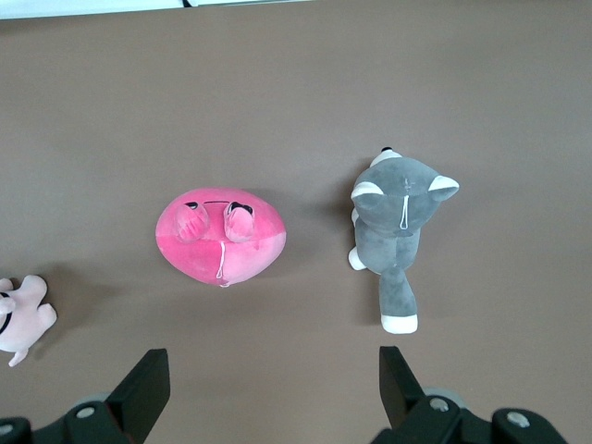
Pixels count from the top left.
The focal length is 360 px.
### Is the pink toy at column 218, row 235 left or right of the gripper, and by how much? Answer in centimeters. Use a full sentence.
Relative to the jaws, the side-to-side position of the pink toy at column 218, row 235 is 8.8 cm to the left.

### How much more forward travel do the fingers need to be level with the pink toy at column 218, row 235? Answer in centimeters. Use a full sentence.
The forward distance from the fingertips along the gripper's pointing direction to the pink toy at column 218, row 235 is 29.8 cm.

